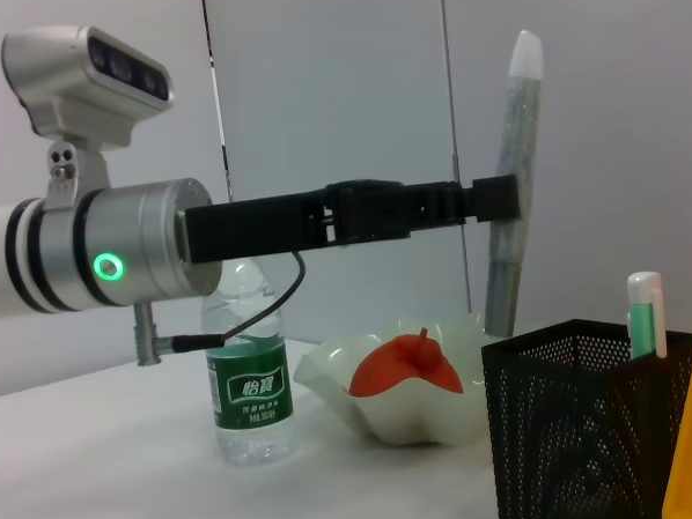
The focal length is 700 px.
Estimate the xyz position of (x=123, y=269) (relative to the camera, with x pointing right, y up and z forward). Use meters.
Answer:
(-0.107, -0.005, 0.337)

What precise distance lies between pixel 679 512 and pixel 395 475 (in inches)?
9.02

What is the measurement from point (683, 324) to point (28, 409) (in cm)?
61.2

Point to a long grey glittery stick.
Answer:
[520,126]

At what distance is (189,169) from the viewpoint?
920 mm

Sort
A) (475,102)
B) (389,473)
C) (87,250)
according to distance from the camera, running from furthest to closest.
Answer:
(475,102) → (389,473) → (87,250)

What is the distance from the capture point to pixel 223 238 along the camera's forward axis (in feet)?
1.085

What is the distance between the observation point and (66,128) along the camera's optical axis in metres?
0.348

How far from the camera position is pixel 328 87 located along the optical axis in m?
0.764

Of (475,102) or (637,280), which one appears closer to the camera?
(637,280)

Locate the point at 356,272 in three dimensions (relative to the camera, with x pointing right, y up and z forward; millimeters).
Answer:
(12, -14, 781)

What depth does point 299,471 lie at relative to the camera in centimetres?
49.1

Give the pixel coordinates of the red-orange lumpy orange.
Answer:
(413, 362)

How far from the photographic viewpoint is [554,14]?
0.543m

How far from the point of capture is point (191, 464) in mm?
525

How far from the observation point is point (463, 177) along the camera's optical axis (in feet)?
2.102

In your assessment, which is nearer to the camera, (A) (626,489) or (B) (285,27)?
(A) (626,489)

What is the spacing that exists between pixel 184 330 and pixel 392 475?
1.717 ft

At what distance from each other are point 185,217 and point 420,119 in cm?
38.4
